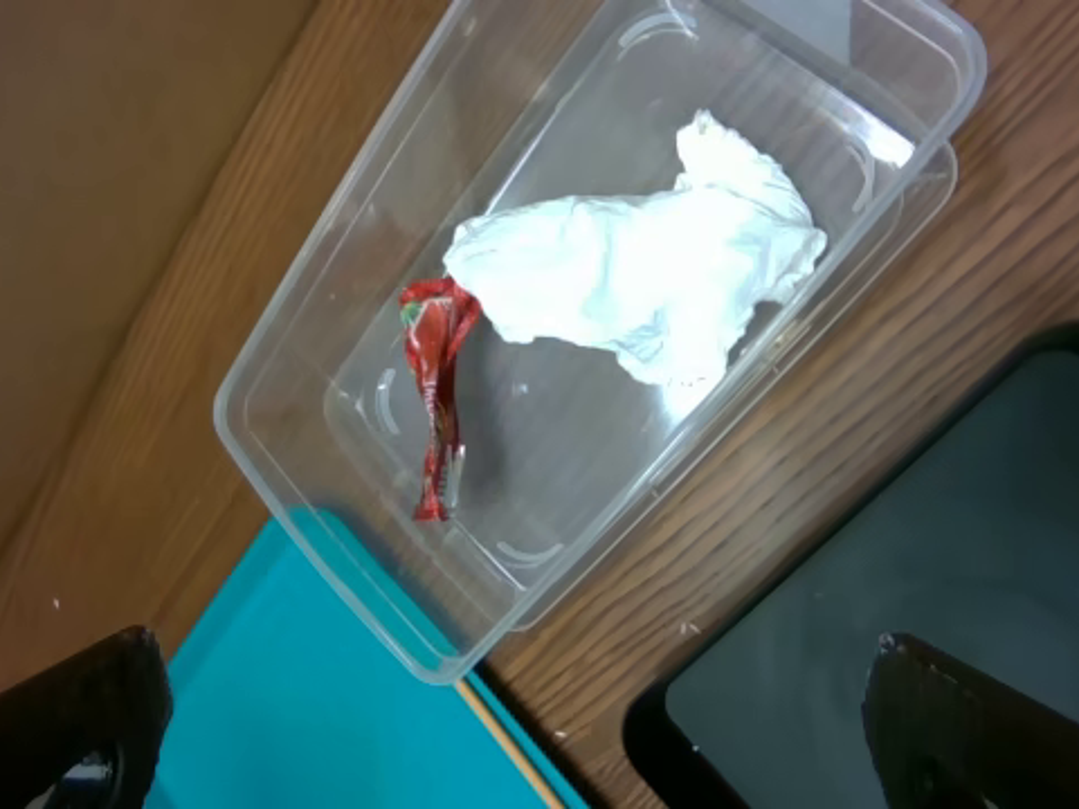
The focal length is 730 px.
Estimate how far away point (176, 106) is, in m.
0.451
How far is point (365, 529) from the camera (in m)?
0.453
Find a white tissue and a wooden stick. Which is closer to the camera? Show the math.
White tissue: pixel (632, 277), depth ~ 33.9 cm
Wooden stick: pixel (511, 749), depth ~ 41.1 cm
Compare the depths: 33.9 < 41.1
Closer to the camera: white tissue
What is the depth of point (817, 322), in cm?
34.0
